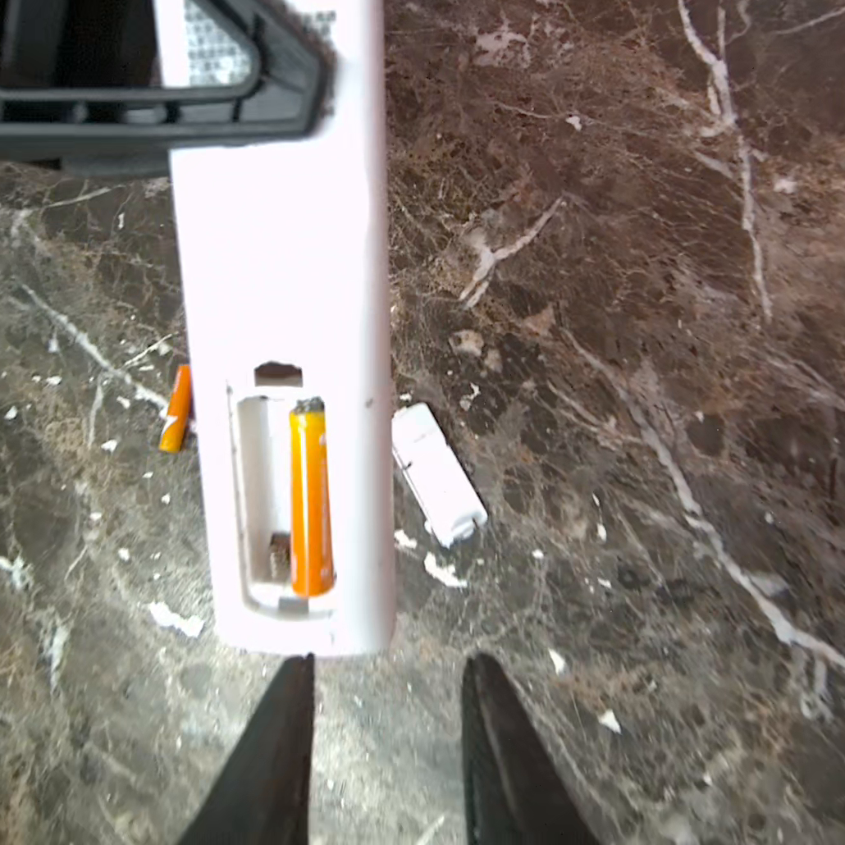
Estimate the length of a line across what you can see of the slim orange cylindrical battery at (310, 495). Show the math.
Real span ≈ 4.7 cm
Edge pixels: (309, 399), (313, 596)
Apparent span = √((313 - 309)² + (596 - 399)²) = 197 px
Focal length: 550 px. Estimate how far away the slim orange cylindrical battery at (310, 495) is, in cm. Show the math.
Depth = focal length · real span / apparent span = 550 · 4.7 / 197 = 13.1 cm
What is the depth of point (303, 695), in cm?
8.6
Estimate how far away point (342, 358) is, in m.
0.126
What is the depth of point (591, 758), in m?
0.226
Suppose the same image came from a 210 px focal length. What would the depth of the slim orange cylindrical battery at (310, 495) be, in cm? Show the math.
Depth = focal length · real span / apparent span = 210 · 4.7 / 197 = 5.0 cm
